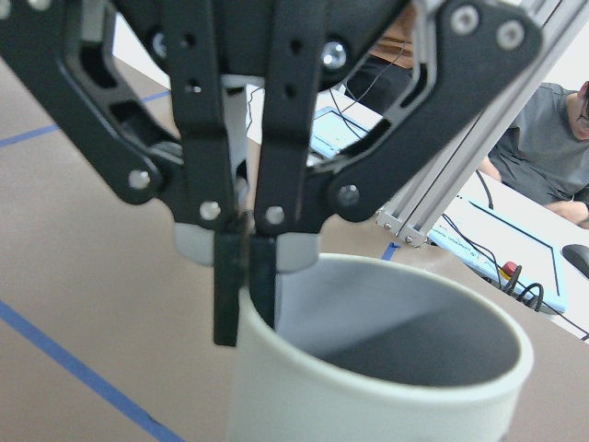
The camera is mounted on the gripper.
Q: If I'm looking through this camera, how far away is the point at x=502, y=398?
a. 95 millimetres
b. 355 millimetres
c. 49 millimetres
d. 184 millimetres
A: a
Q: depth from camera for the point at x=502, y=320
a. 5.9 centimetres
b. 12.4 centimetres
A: b
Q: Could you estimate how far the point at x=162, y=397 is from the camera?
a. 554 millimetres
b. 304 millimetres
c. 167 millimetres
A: b
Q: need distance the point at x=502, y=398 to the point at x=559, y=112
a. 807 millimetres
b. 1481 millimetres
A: b
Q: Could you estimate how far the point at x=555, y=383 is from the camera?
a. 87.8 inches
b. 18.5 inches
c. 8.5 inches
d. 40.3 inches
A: b
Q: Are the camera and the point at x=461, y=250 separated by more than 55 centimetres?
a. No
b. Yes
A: b
